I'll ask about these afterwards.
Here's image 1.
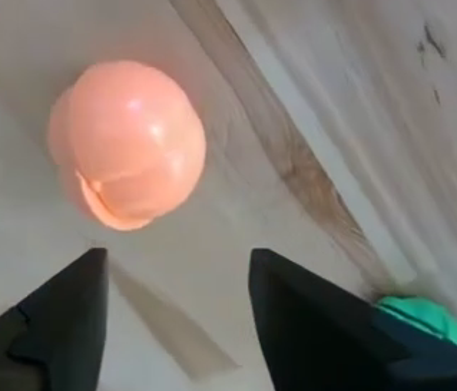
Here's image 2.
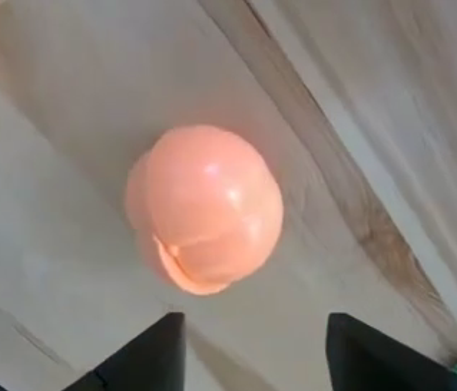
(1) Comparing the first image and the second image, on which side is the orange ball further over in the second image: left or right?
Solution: right
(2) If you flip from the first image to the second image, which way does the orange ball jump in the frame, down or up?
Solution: down
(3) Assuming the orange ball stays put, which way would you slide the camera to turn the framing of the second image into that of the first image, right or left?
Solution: right
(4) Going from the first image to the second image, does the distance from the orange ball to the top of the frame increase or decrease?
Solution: increase
